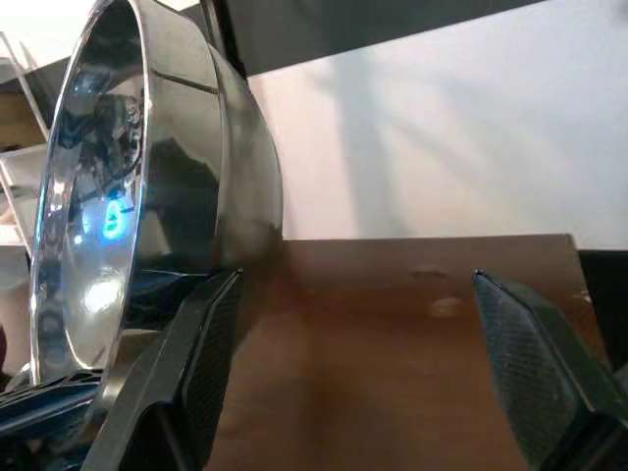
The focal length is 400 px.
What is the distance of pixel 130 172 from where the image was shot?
0.706 feet

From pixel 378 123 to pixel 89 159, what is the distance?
0.64 meters

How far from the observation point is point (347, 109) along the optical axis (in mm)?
805

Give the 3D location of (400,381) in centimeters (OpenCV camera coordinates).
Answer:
(7.3, 12.7, 33.4)

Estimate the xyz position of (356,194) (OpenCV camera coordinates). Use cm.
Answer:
(9.4, -7.7, 86.9)

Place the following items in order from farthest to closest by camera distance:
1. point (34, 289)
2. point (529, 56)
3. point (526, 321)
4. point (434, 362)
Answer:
point (529, 56)
point (434, 362)
point (34, 289)
point (526, 321)

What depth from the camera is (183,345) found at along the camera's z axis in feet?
0.25

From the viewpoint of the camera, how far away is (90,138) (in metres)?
0.23

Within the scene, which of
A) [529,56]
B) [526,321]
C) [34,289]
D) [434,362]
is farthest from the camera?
[529,56]

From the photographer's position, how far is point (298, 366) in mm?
381

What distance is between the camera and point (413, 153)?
0.79m

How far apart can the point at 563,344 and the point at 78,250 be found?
25.4 centimetres

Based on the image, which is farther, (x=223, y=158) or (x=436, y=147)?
(x=436, y=147)

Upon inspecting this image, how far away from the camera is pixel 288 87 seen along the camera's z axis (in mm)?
834

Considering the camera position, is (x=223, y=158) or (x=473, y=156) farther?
(x=473, y=156)

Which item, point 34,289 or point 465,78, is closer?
point 34,289

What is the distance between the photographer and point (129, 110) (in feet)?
0.72

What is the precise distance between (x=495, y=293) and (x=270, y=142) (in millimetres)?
90

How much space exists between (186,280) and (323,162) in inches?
30.94

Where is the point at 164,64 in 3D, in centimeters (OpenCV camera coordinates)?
(-3.9, -4.4, 10.4)

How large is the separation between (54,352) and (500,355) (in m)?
0.24

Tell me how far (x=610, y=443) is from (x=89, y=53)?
0.25m

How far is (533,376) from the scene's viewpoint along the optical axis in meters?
0.08
